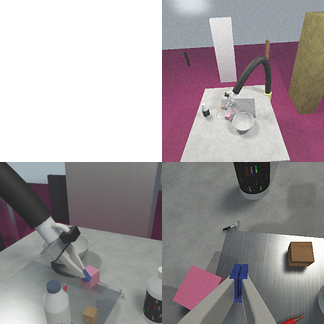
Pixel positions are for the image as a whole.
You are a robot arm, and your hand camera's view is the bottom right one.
the block at column 196, row 287 position wrt fingertips (inches; count right and up and forward as positive)	(-2.2, -0.8, 0.3)
the bolt at column 231, row 226 position wrt fingertips (inches; use signs: + is right and up and forward)	(-1.0, 2.0, 3.7)
